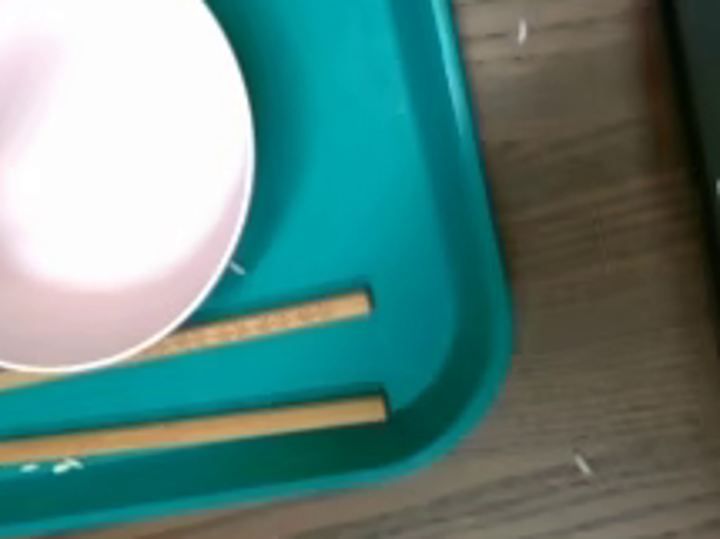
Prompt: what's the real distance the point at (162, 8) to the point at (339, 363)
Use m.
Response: roughly 0.115 m

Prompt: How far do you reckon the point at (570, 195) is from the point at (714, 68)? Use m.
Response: Estimated: 0.050 m.

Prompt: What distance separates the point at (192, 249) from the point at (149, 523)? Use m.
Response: approx 0.099 m

